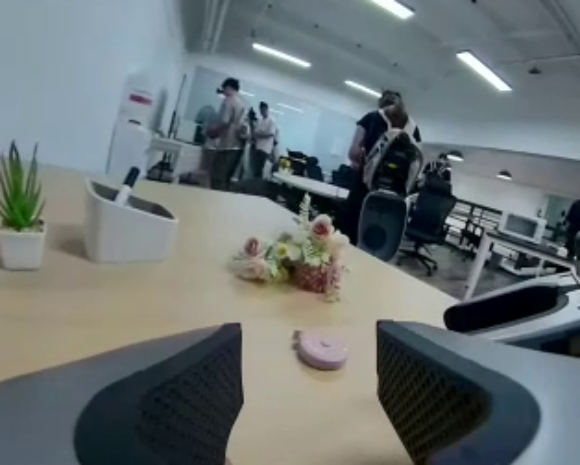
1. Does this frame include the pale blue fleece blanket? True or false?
False.
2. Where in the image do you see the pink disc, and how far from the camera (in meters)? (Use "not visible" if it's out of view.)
column 318, row 351, 0.3 m
